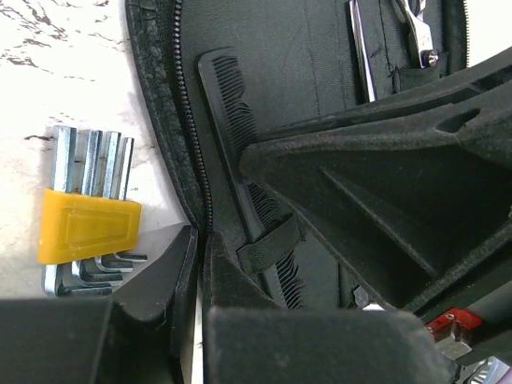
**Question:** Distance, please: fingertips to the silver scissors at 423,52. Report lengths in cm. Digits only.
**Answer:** 17.9

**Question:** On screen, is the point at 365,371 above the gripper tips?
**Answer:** no

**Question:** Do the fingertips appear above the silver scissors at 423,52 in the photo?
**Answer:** no

